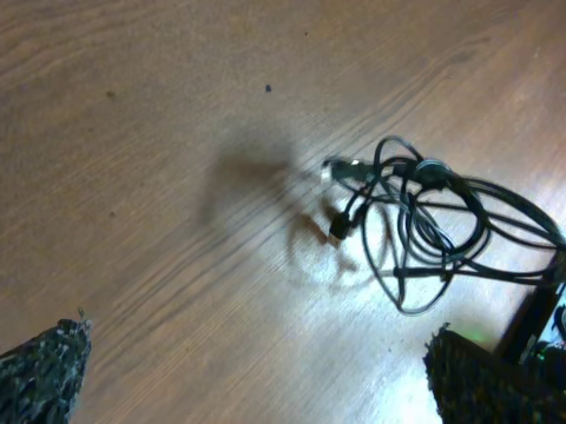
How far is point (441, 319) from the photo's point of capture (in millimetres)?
405

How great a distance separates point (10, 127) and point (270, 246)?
0.586 ft

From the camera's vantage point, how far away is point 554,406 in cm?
6.3

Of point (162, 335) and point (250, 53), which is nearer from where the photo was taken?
point (162, 335)

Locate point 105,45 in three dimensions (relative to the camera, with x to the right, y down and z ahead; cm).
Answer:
(-10.6, -9.9, 22.2)

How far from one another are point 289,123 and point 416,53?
0.576 feet

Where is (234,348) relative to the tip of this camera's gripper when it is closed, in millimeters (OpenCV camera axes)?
(-29, 63, 175)

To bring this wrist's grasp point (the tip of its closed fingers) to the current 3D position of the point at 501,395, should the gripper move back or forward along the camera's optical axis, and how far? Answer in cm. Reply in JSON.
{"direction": "back", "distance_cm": 2.2}

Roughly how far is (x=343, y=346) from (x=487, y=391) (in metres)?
0.26

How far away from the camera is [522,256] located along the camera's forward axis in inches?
19.70

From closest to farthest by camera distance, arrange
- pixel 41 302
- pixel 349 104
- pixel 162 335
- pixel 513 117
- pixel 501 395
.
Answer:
pixel 501 395 < pixel 41 302 < pixel 162 335 < pixel 349 104 < pixel 513 117

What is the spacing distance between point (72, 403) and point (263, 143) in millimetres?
220

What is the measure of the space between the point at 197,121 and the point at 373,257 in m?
0.20

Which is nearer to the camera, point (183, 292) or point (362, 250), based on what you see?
point (183, 292)

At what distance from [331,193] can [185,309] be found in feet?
0.49

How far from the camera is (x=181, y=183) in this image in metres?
0.25

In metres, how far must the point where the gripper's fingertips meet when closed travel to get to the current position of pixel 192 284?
0.17

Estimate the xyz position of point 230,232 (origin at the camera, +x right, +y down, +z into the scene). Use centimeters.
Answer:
(-3.7, 1.4, 26.8)

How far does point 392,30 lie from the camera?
36.1cm

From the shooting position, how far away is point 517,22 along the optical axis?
0.49m

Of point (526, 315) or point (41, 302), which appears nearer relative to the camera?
point (41, 302)

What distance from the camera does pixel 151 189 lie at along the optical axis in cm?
23.7

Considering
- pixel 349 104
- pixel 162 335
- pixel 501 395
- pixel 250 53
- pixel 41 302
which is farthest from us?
pixel 349 104

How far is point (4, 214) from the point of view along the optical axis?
19.4 centimetres

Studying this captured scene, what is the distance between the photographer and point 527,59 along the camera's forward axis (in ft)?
1.66

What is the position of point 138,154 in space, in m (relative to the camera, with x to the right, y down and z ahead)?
(-0.090, -0.035, 0.233)

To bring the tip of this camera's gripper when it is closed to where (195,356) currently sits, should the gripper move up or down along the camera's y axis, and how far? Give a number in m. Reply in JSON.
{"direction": "down", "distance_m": 0.063}
